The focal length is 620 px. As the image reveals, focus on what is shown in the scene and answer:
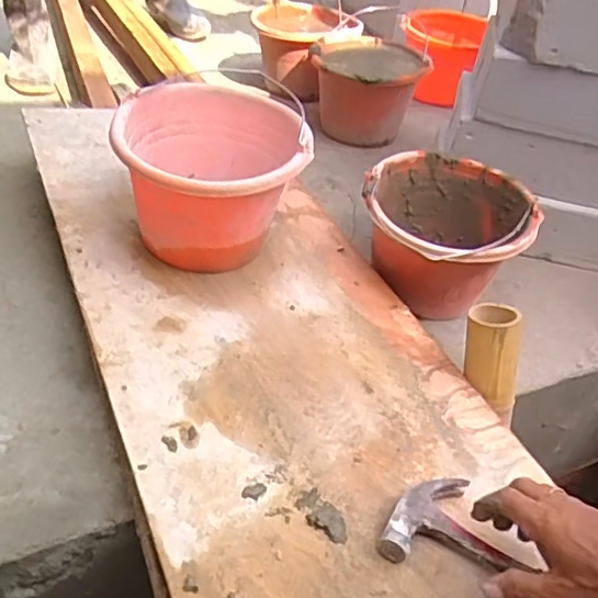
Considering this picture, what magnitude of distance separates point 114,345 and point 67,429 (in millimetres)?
109

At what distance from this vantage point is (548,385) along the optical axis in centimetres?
81.9

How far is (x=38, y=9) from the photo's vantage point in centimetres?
134.7

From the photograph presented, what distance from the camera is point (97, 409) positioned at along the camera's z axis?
0.68 m

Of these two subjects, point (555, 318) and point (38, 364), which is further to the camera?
point (555, 318)

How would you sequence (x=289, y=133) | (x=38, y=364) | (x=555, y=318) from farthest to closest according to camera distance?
(x=555, y=318) > (x=289, y=133) > (x=38, y=364)

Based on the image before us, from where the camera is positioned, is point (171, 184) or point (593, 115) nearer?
point (171, 184)

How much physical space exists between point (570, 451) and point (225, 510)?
2.291 feet

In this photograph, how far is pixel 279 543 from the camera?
52.2 cm

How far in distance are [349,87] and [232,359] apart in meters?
0.71

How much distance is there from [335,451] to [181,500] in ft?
0.50

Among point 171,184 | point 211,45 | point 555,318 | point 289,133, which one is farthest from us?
point 211,45

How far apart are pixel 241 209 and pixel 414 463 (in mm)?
315

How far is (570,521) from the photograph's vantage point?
0.46 metres

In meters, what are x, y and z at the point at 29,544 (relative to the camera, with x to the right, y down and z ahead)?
(-0.247, 0.225, 0.567)

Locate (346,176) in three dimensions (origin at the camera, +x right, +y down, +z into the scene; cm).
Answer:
(8.7, -22.9, 115.3)

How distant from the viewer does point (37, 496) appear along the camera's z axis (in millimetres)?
604

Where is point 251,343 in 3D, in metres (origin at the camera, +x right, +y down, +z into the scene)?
(-0.052, 0.049, 0.686)

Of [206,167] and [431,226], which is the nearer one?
[206,167]

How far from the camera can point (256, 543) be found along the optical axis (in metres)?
0.52

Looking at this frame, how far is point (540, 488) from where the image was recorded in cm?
51.5

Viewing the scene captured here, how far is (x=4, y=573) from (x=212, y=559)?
22.1cm

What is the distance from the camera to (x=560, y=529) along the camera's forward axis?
45.8 centimetres
